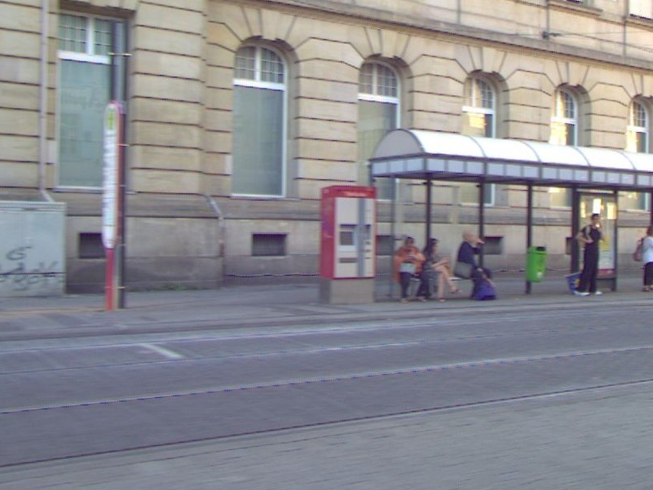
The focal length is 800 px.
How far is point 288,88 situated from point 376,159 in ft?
16.4

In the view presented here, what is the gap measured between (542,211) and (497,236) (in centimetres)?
191

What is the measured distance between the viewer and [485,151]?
14.5 meters

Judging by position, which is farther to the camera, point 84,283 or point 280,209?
point 280,209

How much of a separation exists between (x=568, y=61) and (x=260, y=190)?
1077 centimetres

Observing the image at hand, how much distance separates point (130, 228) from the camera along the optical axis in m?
15.7

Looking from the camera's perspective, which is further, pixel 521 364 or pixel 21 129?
pixel 21 129

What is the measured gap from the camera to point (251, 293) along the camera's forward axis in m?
14.7

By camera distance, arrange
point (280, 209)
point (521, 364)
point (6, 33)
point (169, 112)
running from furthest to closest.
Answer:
point (280, 209) > point (169, 112) > point (6, 33) > point (521, 364)

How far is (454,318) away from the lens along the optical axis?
37.8 feet

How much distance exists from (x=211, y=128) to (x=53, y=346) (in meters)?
9.72

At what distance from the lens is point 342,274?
14052 mm

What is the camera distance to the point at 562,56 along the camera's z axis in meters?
23.4

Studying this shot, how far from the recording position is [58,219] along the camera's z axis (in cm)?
1419

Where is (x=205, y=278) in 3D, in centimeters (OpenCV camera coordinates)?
(-250, 66, 1657)

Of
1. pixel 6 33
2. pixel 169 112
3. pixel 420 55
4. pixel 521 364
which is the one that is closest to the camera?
pixel 521 364

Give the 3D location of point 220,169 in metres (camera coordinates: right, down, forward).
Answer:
(-2.36, -1.60, 17.74)

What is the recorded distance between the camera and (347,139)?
19528 mm

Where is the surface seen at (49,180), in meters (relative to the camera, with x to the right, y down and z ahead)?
(-5.28, -1.18, 15.12)

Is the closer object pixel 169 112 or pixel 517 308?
pixel 517 308

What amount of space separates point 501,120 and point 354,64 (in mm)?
5178

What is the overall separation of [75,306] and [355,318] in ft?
13.3

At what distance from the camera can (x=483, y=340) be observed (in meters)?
9.46
